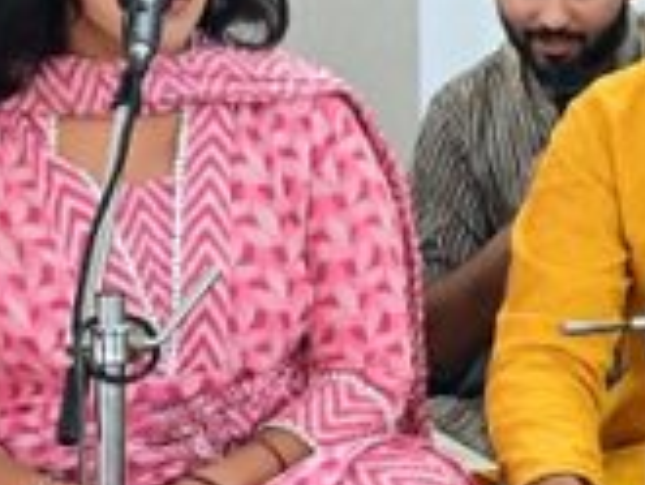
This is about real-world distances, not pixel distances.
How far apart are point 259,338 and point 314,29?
3.80 metres

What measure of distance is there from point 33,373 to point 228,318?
25 cm

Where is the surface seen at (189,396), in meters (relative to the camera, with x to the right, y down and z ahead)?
(-0.16, 0.19, 5.42)

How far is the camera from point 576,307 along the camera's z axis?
18.0 feet

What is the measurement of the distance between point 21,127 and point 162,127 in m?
0.17

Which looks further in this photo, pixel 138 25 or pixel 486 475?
pixel 486 475

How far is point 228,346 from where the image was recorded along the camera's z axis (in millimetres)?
5424

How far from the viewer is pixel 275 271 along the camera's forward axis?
17.9ft

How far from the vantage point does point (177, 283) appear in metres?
5.41

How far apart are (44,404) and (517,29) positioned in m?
1.25

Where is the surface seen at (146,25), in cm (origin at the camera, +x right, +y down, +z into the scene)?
(-19, -23, 467)

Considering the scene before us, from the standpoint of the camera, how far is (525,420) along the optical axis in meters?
5.43

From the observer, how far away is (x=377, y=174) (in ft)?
18.2

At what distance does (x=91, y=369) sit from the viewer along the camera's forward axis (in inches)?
180

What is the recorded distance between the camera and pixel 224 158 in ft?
17.9

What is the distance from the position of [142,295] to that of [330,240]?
10.2 inches

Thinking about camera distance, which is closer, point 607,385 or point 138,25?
point 138,25

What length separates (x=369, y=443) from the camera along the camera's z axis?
5.43m

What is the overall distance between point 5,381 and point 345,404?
1.38 feet

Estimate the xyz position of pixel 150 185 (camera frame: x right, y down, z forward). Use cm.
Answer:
(-21, -7, 542)
